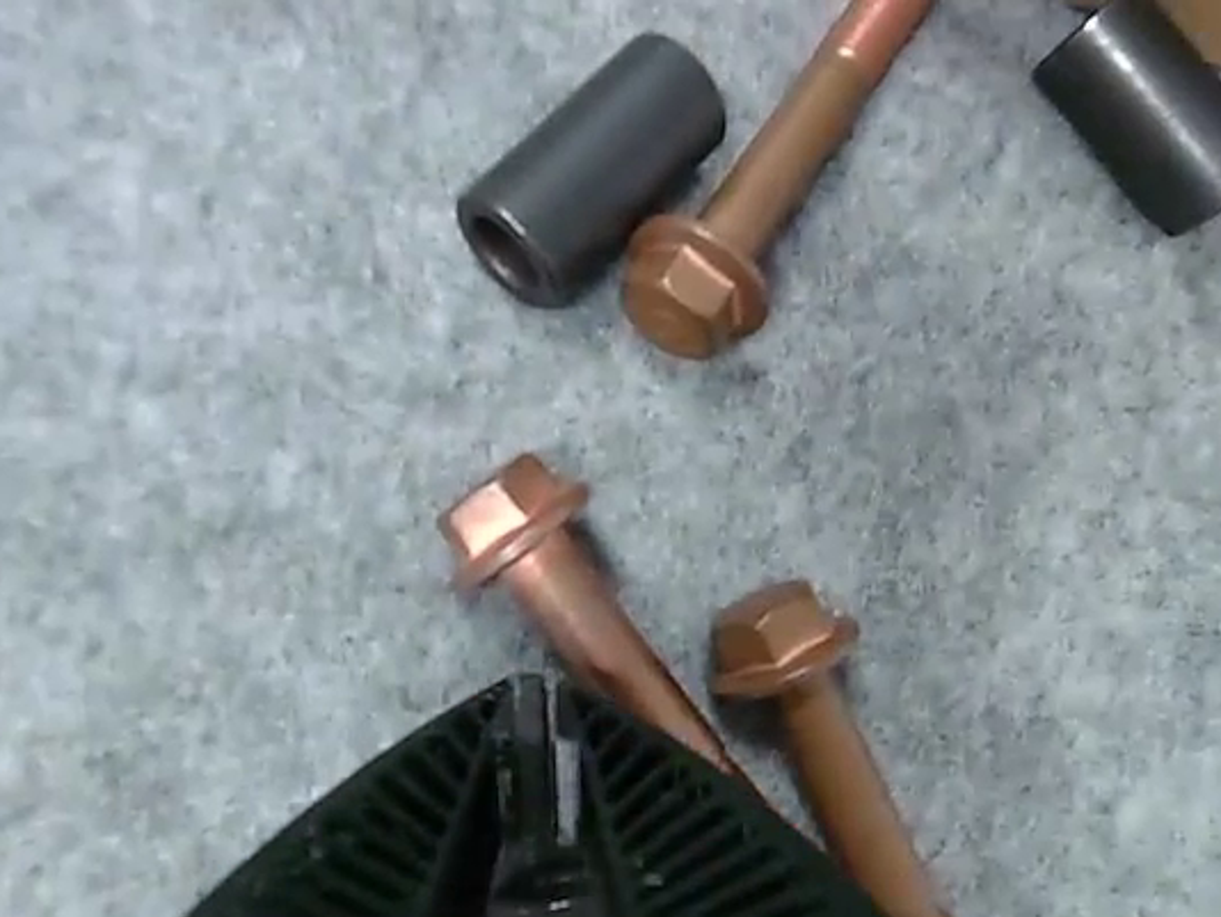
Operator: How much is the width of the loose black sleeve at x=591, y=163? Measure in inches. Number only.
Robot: 0.6
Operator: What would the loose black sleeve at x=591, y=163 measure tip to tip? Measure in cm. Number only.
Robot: 3.7
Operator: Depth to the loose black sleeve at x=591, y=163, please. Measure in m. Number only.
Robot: 0.123
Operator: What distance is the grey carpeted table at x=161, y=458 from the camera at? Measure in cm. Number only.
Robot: 12.1
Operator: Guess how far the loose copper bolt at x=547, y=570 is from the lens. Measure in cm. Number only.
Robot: 12.1
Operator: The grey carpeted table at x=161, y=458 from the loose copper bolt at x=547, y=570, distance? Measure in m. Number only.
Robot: 0.047
